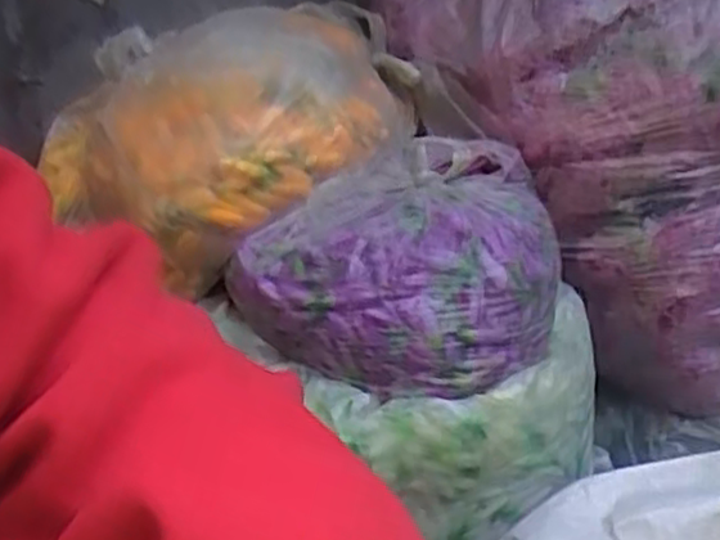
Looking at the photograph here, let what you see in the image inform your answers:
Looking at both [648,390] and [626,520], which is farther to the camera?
[648,390]

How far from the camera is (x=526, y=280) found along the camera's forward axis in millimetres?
744

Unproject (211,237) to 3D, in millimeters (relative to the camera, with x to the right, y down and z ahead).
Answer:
(-127, -28, 779)

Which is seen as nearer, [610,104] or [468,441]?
[468,441]

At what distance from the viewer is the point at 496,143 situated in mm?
845

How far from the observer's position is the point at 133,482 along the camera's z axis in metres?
0.30

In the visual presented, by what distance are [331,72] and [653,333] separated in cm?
41.2

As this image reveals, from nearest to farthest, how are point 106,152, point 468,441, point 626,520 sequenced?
point 626,520
point 468,441
point 106,152

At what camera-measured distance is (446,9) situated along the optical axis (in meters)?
0.93

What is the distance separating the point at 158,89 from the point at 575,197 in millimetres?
399

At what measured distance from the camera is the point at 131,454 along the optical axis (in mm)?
305

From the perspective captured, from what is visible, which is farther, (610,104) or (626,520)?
(610,104)

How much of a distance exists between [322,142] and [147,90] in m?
0.16

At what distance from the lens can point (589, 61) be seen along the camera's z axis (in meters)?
0.84

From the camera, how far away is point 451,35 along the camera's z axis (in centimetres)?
91.3

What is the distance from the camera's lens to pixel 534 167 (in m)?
0.86

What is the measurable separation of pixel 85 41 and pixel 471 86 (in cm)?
39.4

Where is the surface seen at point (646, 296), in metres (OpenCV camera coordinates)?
(0.279, 0.026, 0.866)

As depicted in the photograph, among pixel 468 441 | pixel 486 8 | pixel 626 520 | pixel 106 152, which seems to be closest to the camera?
pixel 626 520

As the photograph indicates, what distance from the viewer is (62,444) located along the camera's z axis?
314 millimetres

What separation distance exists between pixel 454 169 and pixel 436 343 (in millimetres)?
180

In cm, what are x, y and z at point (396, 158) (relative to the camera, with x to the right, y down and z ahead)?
(3.4, -10.4, 84.4)

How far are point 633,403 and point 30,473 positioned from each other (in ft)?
2.54
